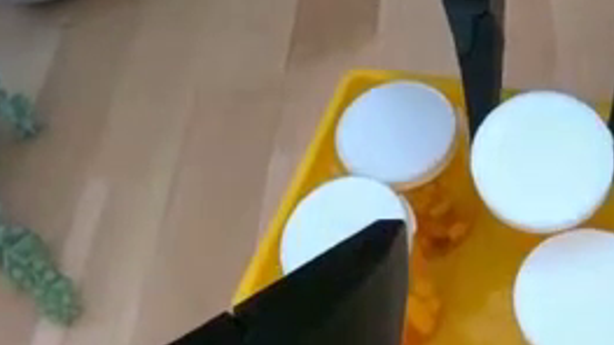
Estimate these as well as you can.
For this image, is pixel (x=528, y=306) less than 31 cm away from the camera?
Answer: yes
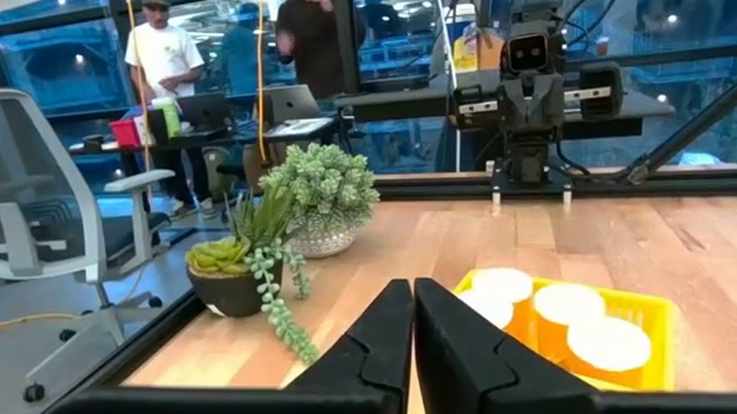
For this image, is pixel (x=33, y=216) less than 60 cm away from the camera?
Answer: no
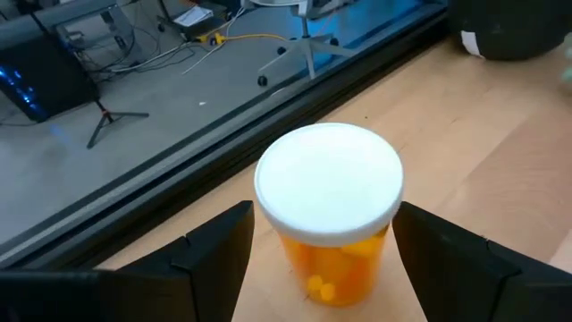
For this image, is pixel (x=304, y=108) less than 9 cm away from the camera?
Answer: no
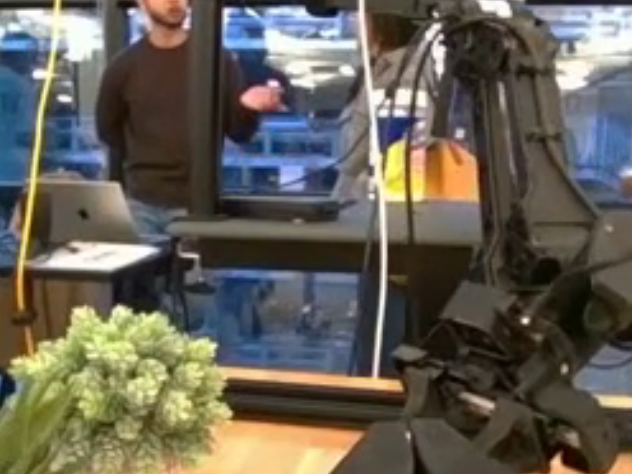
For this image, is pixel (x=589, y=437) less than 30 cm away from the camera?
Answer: no
